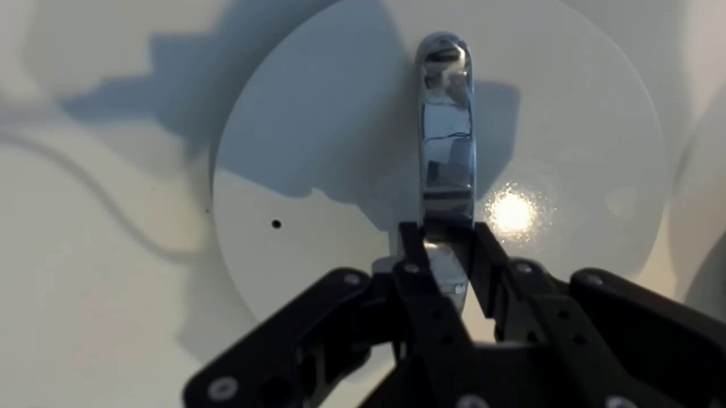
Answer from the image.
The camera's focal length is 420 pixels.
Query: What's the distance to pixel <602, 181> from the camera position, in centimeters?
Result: roughly 18.9cm
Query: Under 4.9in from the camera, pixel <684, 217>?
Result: no
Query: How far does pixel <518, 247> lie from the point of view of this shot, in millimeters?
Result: roughly 202mm
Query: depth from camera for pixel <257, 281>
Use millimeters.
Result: roughly 207mm
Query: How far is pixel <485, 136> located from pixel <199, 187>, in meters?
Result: roughly 0.136m
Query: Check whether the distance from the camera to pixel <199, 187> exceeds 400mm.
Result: no
